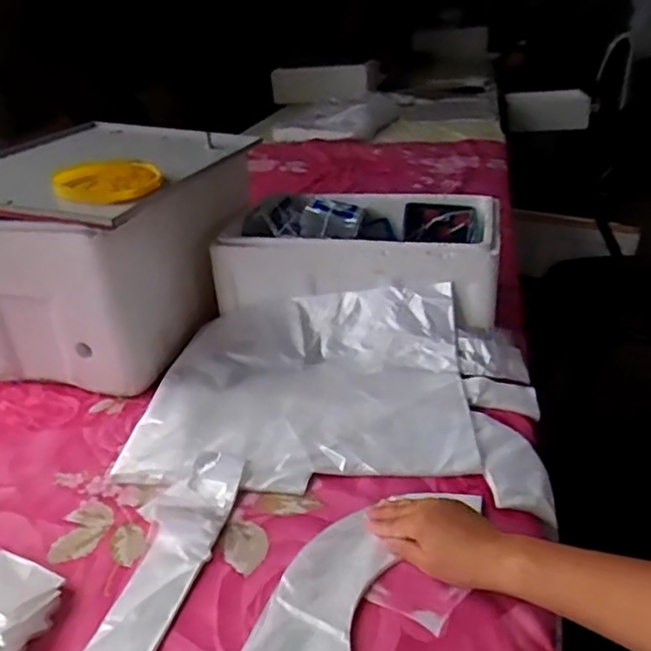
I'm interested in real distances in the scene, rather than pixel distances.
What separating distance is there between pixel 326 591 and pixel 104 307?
16.69 inches

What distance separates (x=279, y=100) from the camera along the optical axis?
106.19 inches

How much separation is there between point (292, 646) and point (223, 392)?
349 millimetres

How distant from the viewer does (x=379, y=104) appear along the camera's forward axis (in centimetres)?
241.6

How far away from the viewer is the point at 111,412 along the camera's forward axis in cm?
81.2

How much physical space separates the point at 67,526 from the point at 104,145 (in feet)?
2.261

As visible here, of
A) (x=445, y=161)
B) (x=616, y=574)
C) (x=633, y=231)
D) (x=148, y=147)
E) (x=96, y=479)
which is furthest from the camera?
(x=633, y=231)

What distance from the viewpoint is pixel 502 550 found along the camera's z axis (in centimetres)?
51.3

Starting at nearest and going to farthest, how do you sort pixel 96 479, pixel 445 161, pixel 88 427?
pixel 96 479, pixel 88 427, pixel 445 161

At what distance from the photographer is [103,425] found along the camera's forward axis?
2.588ft

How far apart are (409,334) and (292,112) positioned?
2.128 meters

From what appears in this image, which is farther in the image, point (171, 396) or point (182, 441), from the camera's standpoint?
point (171, 396)

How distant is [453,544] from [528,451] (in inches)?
7.90

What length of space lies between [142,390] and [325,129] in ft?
4.730

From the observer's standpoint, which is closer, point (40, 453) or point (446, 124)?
point (40, 453)

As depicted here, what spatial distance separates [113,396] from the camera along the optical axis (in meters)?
0.831

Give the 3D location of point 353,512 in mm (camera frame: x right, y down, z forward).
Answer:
(28, 187, 647)

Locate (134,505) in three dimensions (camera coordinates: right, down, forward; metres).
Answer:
(-0.198, 0.186, 0.668)

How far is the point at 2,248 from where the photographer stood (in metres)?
0.751

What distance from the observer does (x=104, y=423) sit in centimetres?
79.3

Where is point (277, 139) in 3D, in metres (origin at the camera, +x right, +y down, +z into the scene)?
(-0.150, -0.577, 2.003)

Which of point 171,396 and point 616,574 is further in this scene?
point 171,396

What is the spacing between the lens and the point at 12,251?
74.9 centimetres
